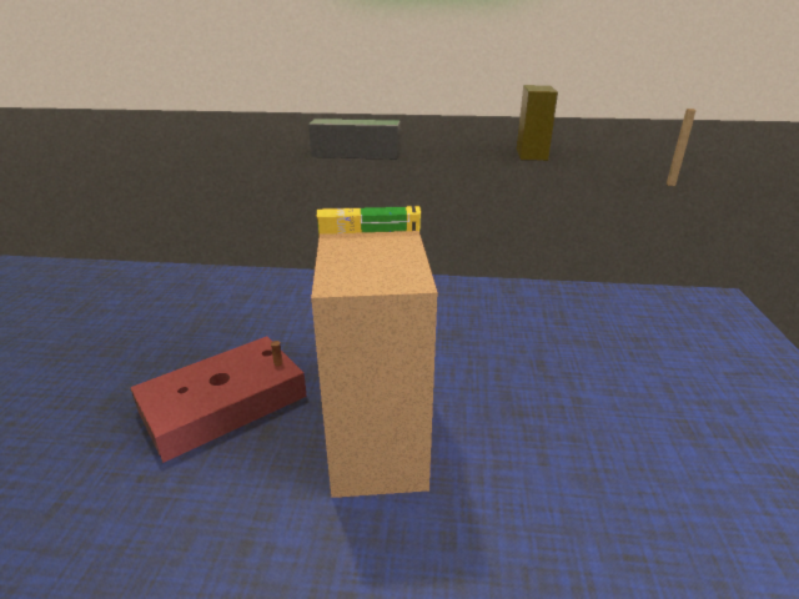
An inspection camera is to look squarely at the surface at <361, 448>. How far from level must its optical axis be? Approx. 0°.
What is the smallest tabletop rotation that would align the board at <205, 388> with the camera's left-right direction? Approx. 38°.
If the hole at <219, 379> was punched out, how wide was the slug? Approx. 1.2 cm.
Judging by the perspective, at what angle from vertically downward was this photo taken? Approx. 60°.
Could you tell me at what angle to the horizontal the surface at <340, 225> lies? Approx. 76°.
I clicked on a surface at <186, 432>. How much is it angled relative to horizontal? Approx. 89°.
